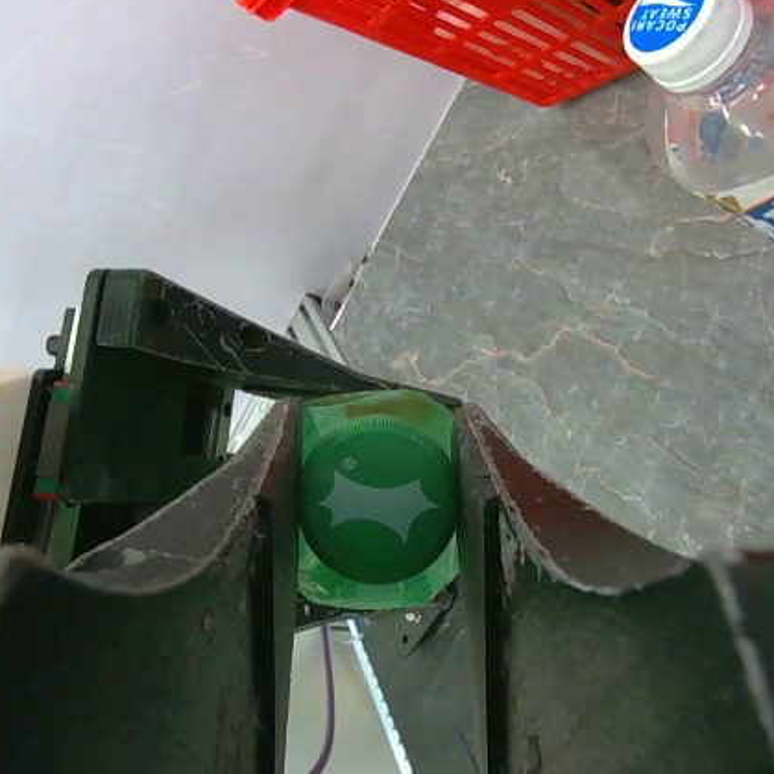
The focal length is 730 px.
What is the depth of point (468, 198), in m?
0.60
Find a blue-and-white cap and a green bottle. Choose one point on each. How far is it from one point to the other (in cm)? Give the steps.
Blue-and-white cap: at (686, 30), depth: about 19.6 cm
Green bottle: at (379, 483), depth: about 12.8 cm
Gap in the image plane: about 13.7 cm
Depth gap = 19.6 - 12.8 = 6.8 cm
Distance = sqrt(gap in the image plane^2 + depth gap^2) = sqrt(13.7^2 + 6.8^2) = 15.3 cm
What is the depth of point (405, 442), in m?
0.13
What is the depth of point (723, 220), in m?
0.40
